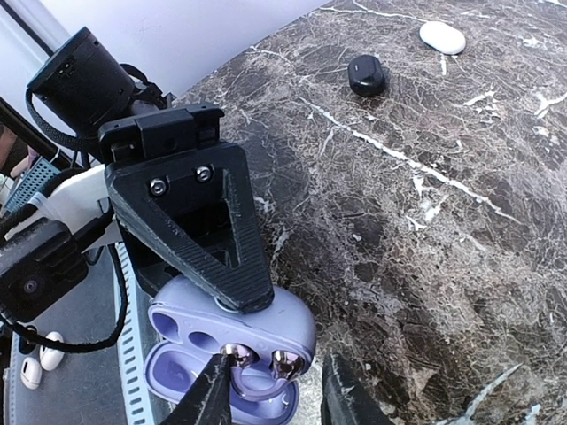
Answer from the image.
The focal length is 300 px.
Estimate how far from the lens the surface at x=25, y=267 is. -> 10.4 centimeters
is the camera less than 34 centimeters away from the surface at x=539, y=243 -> yes
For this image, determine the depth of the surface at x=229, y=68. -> 51.0 centimeters
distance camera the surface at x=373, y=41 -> 35.7 centimeters
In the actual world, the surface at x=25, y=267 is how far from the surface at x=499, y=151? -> 32.1 centimeters
